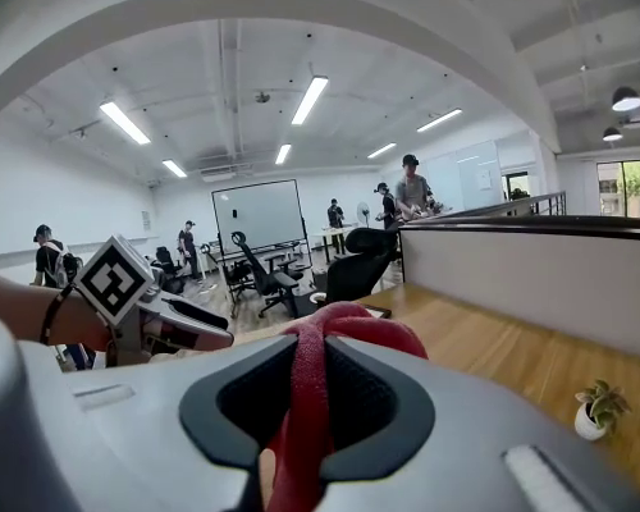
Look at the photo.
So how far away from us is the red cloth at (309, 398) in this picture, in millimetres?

Approximately 81 millimetres.

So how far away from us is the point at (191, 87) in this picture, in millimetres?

Approximately 2043 millimetres.

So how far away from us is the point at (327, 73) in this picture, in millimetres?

Approximately 2640 millimetres.

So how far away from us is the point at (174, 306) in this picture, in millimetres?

Approximately 239 millimetres.

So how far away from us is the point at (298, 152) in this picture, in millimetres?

Approximately 5461 millimetres.

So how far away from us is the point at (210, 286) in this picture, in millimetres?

Approximately 4216 millimetres.

